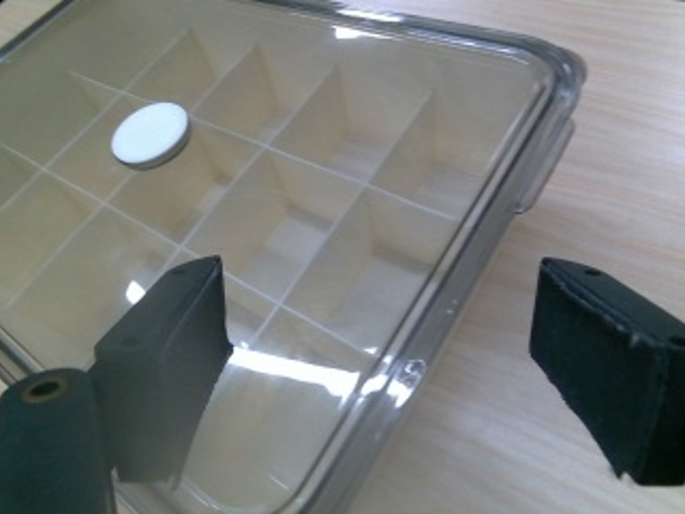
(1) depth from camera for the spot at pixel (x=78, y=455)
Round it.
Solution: 5cm
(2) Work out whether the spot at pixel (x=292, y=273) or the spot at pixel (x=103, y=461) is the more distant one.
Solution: The spot at pixel (x=292, y=273)
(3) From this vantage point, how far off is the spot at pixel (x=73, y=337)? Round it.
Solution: 24cm
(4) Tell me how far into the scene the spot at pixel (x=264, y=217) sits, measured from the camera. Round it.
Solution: 24cm
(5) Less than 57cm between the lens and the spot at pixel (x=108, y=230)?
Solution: Yep
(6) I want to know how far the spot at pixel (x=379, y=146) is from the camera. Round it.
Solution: 27cm
